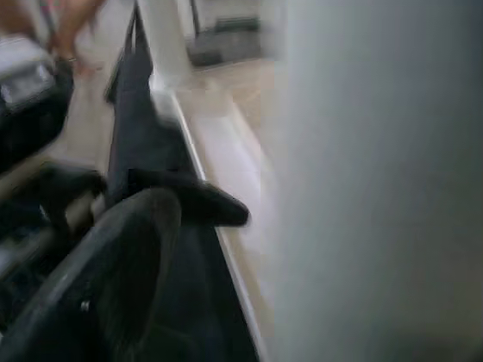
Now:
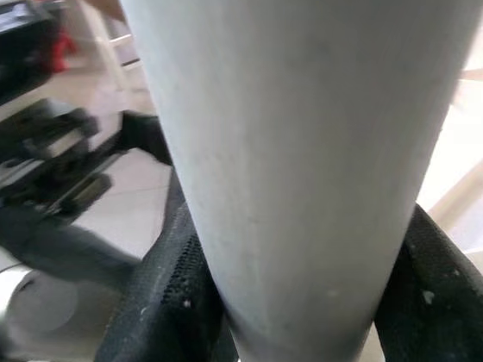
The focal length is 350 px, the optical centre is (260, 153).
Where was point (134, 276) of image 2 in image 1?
on the gripper
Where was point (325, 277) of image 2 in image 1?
out of view
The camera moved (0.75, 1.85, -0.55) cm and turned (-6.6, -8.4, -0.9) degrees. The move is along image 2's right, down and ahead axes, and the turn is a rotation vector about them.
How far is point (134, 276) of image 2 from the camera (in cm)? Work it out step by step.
In image 1: it moves with the camera, so can't triangulate
Estimated depth ≈ 6.3 cm
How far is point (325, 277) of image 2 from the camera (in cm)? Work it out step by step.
In image 1: out of view, so can't triangulate
Estimated depth ≈ 5.4 cm
